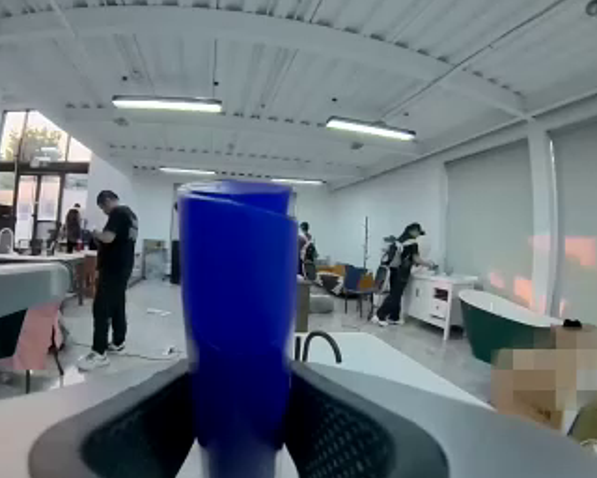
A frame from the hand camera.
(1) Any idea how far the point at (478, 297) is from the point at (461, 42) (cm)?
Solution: 270.5 cm
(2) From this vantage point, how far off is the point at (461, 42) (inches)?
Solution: 78.8 in
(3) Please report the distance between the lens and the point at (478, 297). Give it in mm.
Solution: 3177 mm
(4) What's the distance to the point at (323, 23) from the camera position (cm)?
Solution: 190.8 cm
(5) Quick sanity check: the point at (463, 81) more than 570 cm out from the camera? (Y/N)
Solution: N
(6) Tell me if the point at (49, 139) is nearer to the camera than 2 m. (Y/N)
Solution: N
